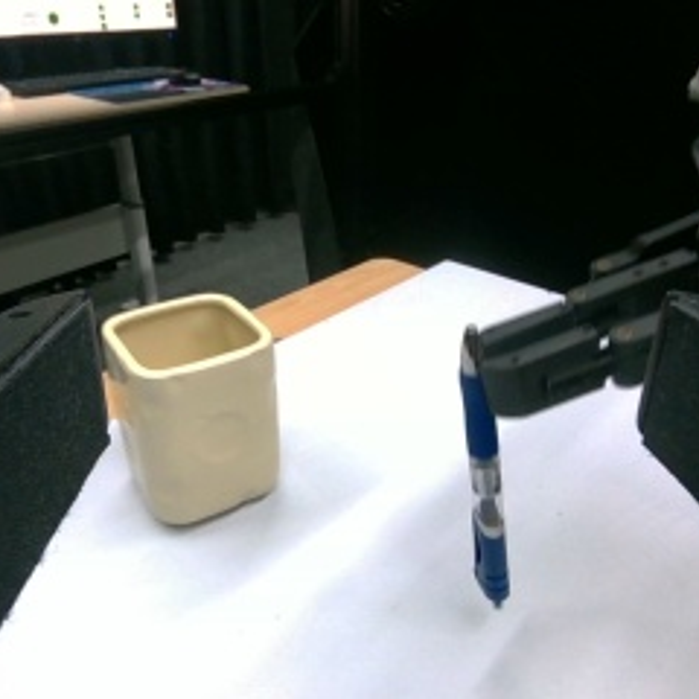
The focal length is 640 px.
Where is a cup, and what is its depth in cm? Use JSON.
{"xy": [190, 345], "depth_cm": 39.6}
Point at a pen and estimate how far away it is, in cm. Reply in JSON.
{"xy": [476, 412], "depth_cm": 22.8}
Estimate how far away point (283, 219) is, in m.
2.834
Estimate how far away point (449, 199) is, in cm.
152.7
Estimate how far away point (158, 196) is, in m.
2.319
